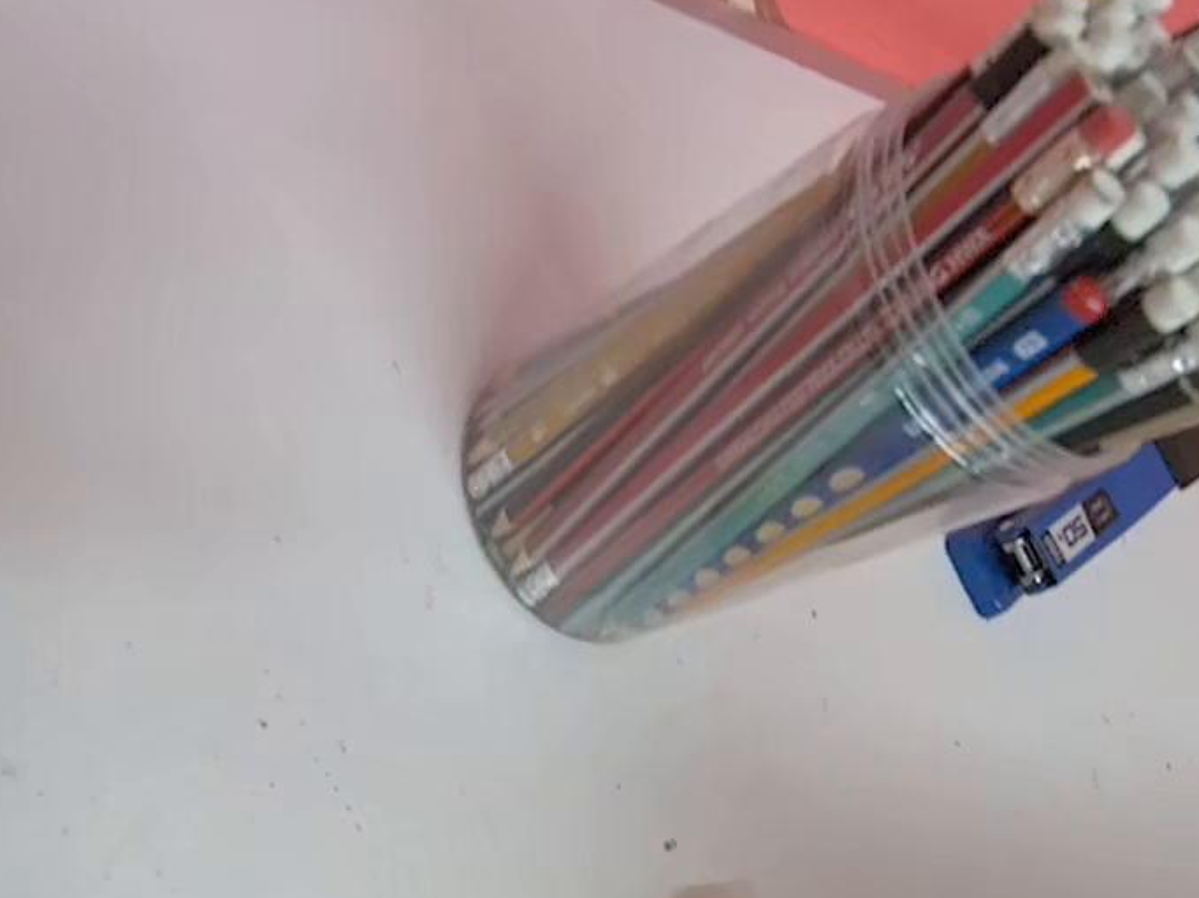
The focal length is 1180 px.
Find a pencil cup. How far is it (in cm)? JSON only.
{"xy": [769, 419], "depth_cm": 24.8}
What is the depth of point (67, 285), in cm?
28.3
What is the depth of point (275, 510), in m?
0.294
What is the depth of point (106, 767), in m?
0.253
